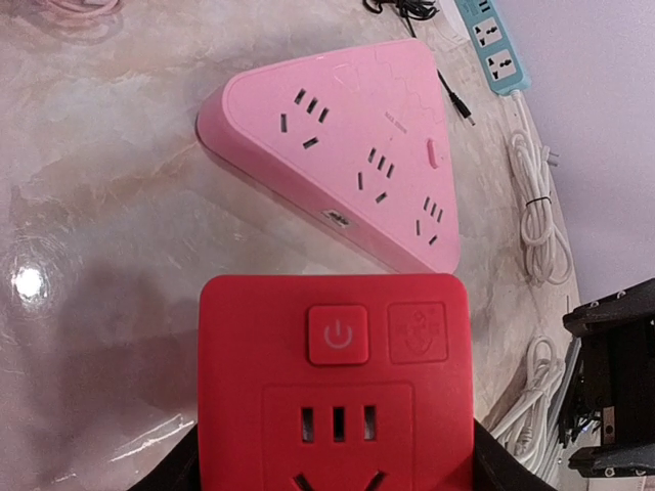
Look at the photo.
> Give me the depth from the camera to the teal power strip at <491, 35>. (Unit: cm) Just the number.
37
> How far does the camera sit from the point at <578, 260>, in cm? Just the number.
59
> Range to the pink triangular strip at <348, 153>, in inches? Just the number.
6
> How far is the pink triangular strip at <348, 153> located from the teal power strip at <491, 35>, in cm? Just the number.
37
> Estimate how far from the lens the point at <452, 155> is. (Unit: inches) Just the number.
11
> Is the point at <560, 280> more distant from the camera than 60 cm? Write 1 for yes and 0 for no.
0
